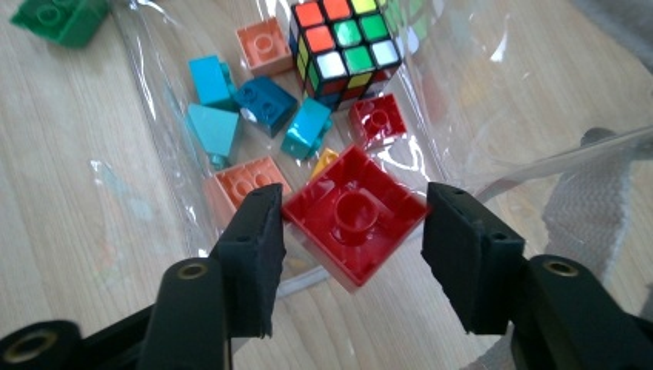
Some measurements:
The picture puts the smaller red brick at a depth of 0.25 m.
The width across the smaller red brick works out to 0.04 m.
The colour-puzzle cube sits 0.21 m from the camera.
